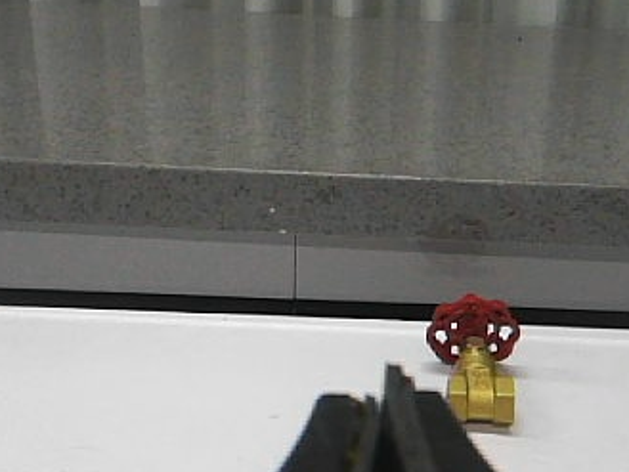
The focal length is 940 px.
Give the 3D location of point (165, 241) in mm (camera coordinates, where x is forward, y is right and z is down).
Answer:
(595, -93, 4)

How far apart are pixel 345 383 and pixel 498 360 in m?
0.089

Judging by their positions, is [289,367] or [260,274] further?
[260,274]

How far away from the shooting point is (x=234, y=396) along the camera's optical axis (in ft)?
1.688

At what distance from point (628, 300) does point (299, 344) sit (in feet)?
0.690

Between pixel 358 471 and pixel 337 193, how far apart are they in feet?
1.542

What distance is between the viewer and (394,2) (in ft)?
3.643

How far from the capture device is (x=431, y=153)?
1.976 feet

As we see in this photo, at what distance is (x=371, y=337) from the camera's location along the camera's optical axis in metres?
0.578

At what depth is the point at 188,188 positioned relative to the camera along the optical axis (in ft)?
1.881

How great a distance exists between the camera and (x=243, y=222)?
1.906 feet

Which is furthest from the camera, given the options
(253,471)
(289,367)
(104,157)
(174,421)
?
(104,157)

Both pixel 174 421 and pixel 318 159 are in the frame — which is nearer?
pixel 174 421

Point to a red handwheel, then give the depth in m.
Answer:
(475, 323), 0.523 m

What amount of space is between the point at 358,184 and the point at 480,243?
8.6 centimetres

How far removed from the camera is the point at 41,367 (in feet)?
1.778

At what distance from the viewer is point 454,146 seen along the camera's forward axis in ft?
2.023

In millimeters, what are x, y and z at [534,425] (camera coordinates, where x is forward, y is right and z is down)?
(486, 115, 99)
